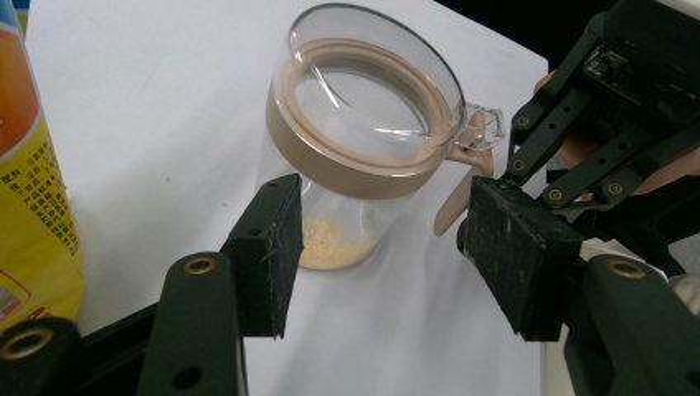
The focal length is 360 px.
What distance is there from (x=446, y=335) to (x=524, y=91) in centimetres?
28.9

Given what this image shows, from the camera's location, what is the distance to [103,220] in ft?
0.59

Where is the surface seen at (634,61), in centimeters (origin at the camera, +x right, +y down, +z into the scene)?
(11.3, -5.3, 13.9)

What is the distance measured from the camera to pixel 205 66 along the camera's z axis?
0.26 metres

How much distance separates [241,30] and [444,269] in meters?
0.25

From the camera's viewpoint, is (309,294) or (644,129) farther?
(309,294)

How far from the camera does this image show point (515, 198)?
3.48 inches

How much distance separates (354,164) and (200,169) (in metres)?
0.12

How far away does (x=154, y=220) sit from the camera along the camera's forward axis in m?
0.19

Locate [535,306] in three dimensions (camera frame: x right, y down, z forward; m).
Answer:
(0.039, 0.023, 0.075)

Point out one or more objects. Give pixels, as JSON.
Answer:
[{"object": "clear jar lid", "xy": [375, 91]}]

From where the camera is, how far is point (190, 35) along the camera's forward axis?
0.899 feet

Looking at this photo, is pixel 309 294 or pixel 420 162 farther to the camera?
pixel 309 294

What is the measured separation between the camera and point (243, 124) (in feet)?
0.79

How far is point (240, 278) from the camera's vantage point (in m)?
0.07

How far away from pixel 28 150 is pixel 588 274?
13.5 centimetres

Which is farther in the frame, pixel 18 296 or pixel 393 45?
pixel 393 45

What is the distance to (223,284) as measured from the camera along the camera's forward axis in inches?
2.48
